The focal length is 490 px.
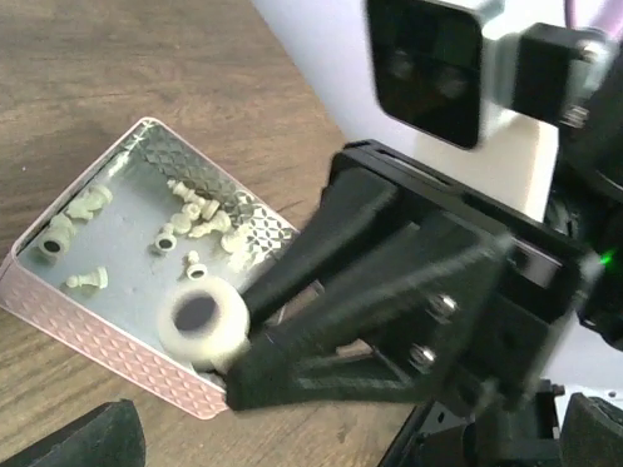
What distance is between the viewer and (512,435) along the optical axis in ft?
1.186

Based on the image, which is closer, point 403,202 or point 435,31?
point 435,31

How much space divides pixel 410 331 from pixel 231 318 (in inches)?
2.58

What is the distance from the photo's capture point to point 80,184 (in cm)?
36.0

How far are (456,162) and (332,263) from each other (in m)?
0.061

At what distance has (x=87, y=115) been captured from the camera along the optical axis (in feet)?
1.388

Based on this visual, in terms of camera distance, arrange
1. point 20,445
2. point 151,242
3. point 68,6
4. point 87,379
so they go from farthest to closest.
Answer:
1. point 68,6
2. point 151,242
3. point 87,379
4. point 20,445

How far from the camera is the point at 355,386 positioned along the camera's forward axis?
140mm

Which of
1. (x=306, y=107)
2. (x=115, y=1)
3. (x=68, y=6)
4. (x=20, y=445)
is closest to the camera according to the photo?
(x=20, y=445)

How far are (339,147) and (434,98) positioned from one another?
20.59 inches

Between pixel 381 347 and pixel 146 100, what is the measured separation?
1.308 feet

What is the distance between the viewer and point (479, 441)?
0.384 m

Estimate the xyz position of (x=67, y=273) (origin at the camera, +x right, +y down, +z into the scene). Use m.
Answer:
(-0.164, 0.027, 0.342)

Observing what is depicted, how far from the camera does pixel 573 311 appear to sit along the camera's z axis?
0.454 feet

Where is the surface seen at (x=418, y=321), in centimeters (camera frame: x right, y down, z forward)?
(3.2, 2.6, 14.5)

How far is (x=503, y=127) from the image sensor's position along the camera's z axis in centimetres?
14.6

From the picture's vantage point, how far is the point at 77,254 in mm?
353

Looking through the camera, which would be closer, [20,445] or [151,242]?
[20,445]

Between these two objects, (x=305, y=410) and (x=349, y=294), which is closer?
(x=349, y=294)

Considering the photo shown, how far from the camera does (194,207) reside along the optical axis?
417 mm

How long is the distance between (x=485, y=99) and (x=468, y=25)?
0.065ft

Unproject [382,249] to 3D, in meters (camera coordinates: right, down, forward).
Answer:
(0.020, 0.005, 0.135)

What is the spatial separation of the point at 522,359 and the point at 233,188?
318 millimetres
